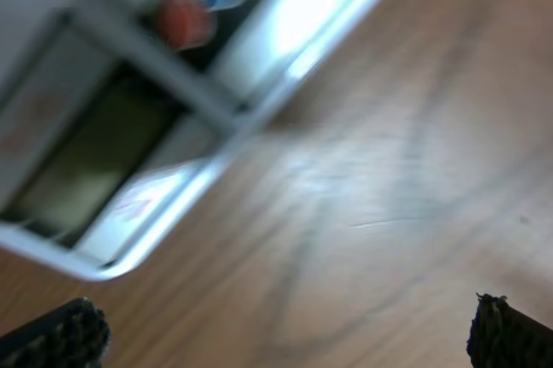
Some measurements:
How long is a straight line from the fingertips to the display at 83,150? Reply in plain English.
Answer: The display at 83,150 sits 7.8 cm from the gripper's fingertips.
